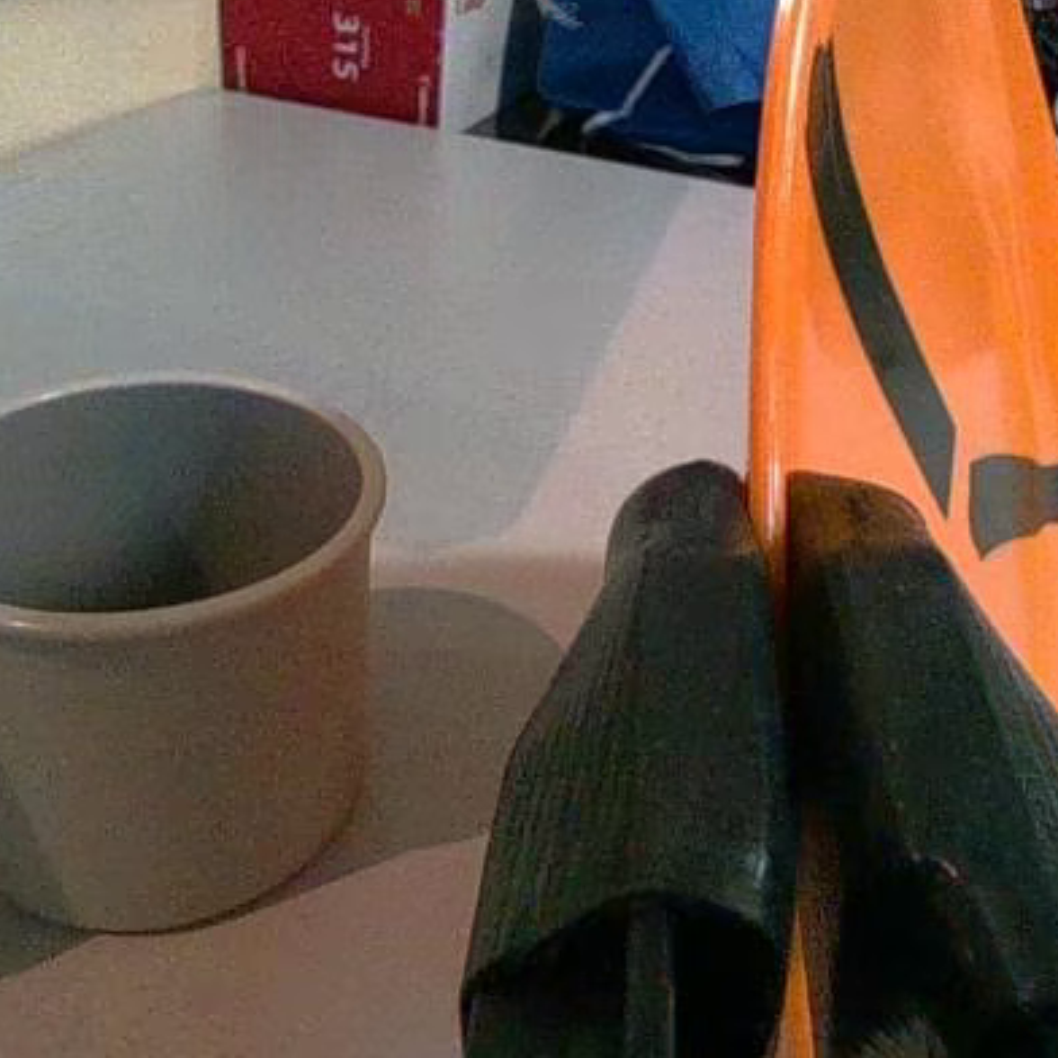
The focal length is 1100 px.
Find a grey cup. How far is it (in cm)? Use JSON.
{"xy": [141, 627], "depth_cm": 16.8}
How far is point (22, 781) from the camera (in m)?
0.182
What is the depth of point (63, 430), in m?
0.218
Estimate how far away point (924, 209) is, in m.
0.170
